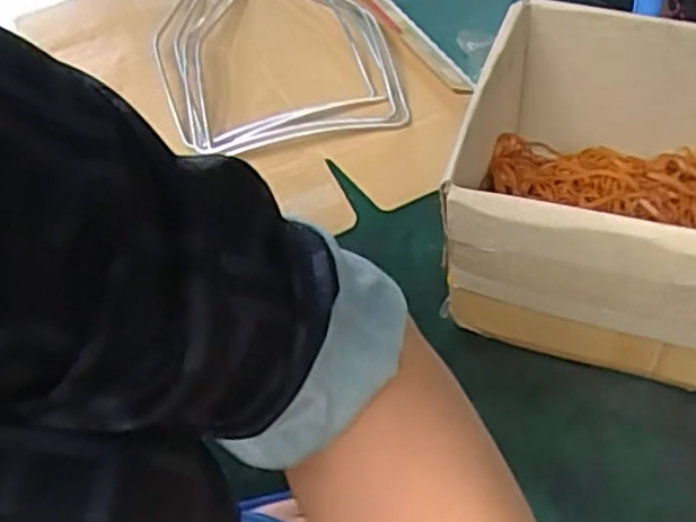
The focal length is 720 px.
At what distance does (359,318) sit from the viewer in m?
0.266

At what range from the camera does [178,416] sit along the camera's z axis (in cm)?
22.9

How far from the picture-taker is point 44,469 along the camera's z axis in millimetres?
211

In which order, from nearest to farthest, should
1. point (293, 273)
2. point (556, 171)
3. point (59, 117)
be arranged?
point (59, 117)
point (293, 273)
point (556, 171)

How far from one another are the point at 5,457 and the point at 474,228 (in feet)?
1.272

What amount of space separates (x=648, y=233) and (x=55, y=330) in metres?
0.405

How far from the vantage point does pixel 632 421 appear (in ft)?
1.989

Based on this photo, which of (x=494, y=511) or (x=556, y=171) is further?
(x=556, y=171)

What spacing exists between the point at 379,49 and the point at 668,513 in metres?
0.634

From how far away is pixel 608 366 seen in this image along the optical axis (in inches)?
24.86

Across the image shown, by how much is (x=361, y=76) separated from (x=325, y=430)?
722 millimetres

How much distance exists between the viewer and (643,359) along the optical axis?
598mm

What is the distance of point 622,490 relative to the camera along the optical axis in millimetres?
570

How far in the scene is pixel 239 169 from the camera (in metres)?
0.244

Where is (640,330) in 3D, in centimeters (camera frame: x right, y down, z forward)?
(23.2, 5.6, 55.4)

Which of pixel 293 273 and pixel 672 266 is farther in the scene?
pixel 672 266

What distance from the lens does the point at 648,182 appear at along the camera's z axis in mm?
678

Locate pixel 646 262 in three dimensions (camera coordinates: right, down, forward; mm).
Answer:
(215, 2, 499)

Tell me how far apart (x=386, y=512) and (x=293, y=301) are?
3.16 inches

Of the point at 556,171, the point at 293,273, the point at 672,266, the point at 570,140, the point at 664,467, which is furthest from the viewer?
the point at 570,140

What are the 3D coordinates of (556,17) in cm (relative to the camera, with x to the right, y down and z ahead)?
(20.1, -23.6, 66.6)

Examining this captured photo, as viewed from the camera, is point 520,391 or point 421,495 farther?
point 520,391

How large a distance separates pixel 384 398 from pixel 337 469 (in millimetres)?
31
